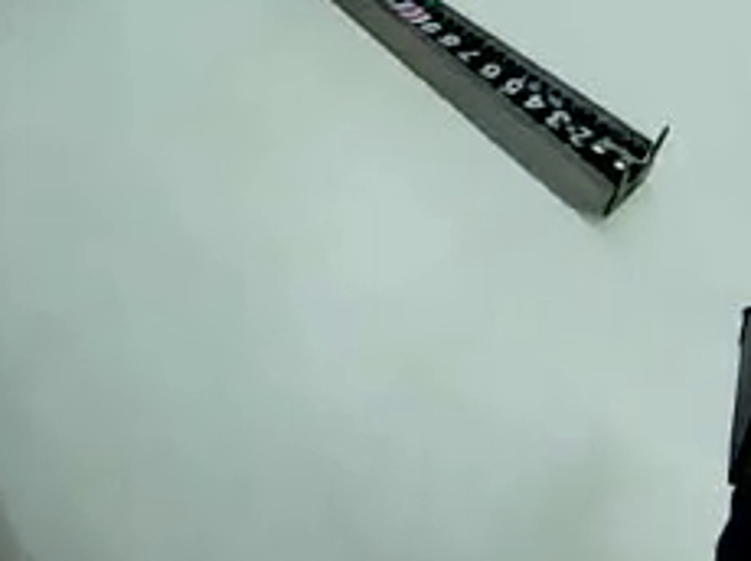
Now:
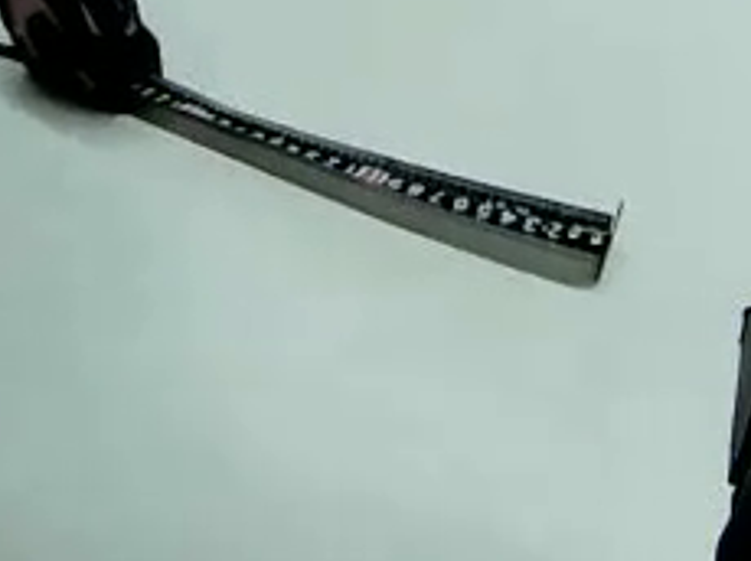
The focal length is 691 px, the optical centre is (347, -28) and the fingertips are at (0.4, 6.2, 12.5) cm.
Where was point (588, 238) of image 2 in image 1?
[614, 159]
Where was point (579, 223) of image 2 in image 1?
[612, 137]
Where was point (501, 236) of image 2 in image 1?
[521, 123]
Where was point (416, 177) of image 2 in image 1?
[456, 27]
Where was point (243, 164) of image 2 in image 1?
out of view
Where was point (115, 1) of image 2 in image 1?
out of view
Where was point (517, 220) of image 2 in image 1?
[544, 109]
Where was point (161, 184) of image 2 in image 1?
out of view
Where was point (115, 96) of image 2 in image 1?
out of view
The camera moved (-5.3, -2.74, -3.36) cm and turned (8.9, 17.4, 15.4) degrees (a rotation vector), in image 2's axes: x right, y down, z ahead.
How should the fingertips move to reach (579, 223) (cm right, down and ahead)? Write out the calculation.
Match in image 1: (612, 137)
Lens distortion: large, but it has little effect on this depth
Without the rotation = (612, 137) rotated by (-8.9, -17.4, -15.4) degrees = (445, 190)
Disparity in x = 445 - 579 = -134 px
Pixels from centre = 445 - 347 = 98 px
Depth = (focal length * move right - pixels from centre * move ahead) / disparity = (691 * (-5.3) - 98 * (-3.36)) / (-134) = (-3662.3 - (-329.28)) / (-134) = -3333.02 / (-134) = 24.9 cm
Right of the camera ≈ 9.2 cm
Down from the camera ≈ 9.9 cm
From the fingertips = (right, down, depth) - fingertips = (9.2, 9.9, 24.9) - (0.4, 6.2, 12.5) = (8.8, 3.7, 12.4) cm
Between the fingers? no
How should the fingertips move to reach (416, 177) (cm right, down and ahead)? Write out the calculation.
Match in image 1: (456, 27)
Lens distortion: small
Without the rotation = (456, 27) rotated by (-8.9, -17.4, -15.4) degrees = (272, 133)
Disparity in x = 272 - 416 = -144 px
Pixels from centre = 272 - 347 = -75 px
Depth = (focal length * move right - pixels from centre * move ahead) / disparity = (691 * (-5.3) - (-75) * (-3.36)) / (-144) = (-3662.3 - 252) / (-144) = -3914.3 / (-144) = 27.2 cm
Right of the camera ≈ 2.8 cm
Down from the camera ≈ 8.4 cm
From the fingertips = (right, down, depth) - fingertips = (2.8, 8.4, 27.2) - (0.4, 6.2, 12.5) = (2.4, 2.2, 14.7) cm
Between the fingers? no
